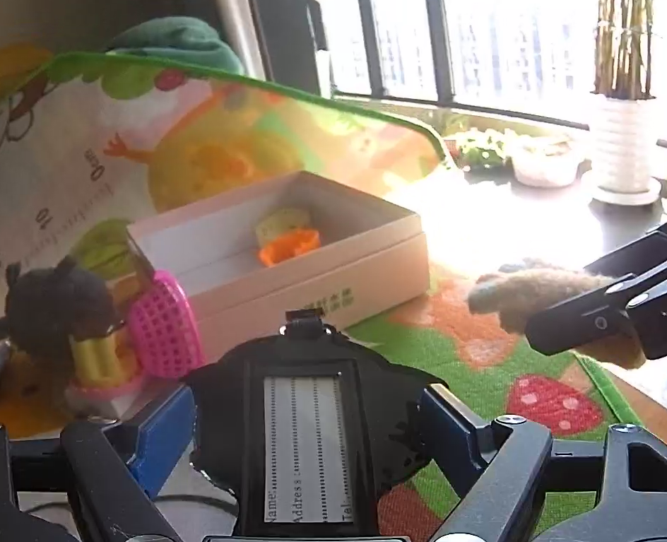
Could you estimate how far the pink-and-white cardboard box located at (303, 288) is from the camera? Looks like 362 millimetres.
Estimate the distance between the camera and pixel (321, 422). The camera is 141 millimetres from pixel (321, 422).
Pixel (164, 31) to the pink-and-white cardboard box located at (303, 288), how far? Best guess: 652 millimetres.
does the camera sit more than 80 millimetres from the black luggage tag located at (308, 447) Yep.
Estimate how far from the lens pixel (164, 31) is. Depth: 793 millimetres.
What's the range from the camera to pixel (30, 87)? Approximately 702 millimetres.
